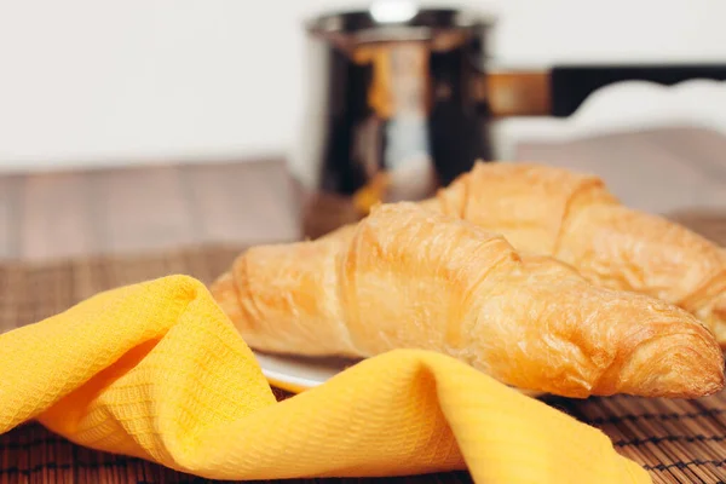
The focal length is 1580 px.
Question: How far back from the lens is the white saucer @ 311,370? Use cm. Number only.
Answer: 43.4

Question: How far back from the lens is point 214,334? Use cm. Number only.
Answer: 40.6

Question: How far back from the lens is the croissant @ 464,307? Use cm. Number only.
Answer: 42.4

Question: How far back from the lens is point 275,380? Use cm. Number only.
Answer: 42.2

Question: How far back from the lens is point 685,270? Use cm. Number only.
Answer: 46.2

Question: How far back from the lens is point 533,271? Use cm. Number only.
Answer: 43.0

